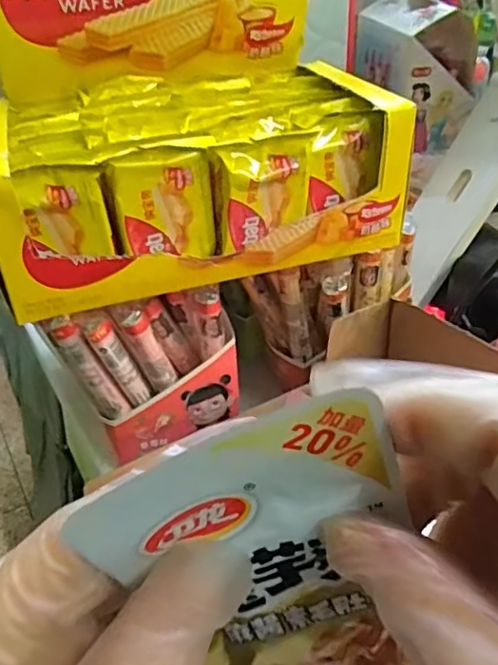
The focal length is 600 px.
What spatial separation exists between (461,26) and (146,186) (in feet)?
1.281

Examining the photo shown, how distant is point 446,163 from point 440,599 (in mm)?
538

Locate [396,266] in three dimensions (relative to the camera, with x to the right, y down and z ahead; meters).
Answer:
(0.120, -0.053, 0.495)

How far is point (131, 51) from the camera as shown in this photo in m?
0.438

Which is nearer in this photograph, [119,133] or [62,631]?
[62,631]

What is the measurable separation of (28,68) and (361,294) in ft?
0.963

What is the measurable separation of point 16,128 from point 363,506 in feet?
1.172

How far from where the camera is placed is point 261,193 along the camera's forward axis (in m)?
0.367

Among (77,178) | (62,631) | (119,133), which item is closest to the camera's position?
(62,631)

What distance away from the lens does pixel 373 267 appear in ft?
1.547

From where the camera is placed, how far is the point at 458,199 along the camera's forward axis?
0.561 meters

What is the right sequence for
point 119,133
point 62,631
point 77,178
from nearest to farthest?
1. point 62,631
2. point 77,178
3. point 119,133

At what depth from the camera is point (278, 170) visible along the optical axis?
361 mm

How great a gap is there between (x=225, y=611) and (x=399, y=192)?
33.3 cm

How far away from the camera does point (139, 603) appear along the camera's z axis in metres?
0.132

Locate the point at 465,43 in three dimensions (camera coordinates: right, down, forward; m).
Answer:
(0.200, -0.268, 0.576)

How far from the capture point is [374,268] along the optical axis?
1.552ft

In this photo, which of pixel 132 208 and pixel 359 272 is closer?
pixel 132 208

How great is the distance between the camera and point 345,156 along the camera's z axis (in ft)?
1.309

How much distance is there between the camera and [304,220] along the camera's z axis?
15.50 inches

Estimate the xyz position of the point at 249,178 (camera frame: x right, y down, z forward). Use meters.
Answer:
(0.000, -0.090, 0.356)

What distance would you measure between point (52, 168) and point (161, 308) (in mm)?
130

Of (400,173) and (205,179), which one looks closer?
(205,179)
